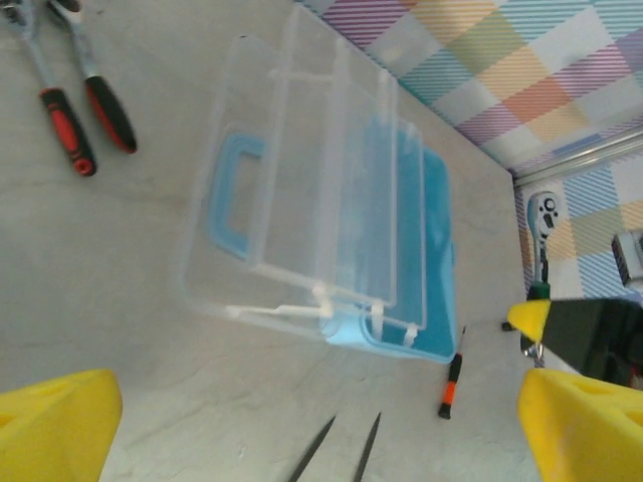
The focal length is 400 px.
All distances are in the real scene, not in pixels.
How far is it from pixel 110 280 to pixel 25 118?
0.134 metres

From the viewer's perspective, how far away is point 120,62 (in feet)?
1.138

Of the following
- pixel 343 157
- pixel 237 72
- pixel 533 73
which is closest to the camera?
pixel 343 157

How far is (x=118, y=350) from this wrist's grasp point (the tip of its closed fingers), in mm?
251

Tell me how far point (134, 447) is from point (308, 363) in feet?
0.563

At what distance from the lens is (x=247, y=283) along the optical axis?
37.4cm

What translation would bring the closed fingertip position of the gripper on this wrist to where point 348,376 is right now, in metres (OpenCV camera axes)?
(0.034, 0.109, 0.333)

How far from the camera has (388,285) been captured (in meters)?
0.303

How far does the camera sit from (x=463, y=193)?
0.701 m

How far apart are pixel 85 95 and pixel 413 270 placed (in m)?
0.331

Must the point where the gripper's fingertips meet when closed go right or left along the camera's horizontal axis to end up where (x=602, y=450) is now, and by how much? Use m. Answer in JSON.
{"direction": "right", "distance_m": 0.049}

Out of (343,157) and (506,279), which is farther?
(506,279)

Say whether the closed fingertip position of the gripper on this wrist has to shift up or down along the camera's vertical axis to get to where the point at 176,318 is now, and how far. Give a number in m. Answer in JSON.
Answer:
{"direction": "down", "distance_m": 0.028}

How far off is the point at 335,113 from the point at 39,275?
256 mm

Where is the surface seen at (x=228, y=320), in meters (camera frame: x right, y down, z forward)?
(-0.078, 0.070, 0.353)

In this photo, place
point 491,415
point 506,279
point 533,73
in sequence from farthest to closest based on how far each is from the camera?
point 506,279, point 533,73, point 491,415

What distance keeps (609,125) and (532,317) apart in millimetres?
649

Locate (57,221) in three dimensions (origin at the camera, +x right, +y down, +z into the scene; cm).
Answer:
(-18.9, -1.5, 28.6)

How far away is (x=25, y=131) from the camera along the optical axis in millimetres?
287

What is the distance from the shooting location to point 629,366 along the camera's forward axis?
0.887 ft

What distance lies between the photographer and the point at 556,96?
27.19 inches

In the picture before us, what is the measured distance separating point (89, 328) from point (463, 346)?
1.615 ft

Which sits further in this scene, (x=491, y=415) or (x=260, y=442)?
(x=491, y=415)

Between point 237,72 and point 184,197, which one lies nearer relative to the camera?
point 184,197

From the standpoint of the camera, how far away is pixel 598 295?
740mm

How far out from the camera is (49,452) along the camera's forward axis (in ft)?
0.231

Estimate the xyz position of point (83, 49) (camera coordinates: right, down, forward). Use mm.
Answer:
(-193, -161, 325)
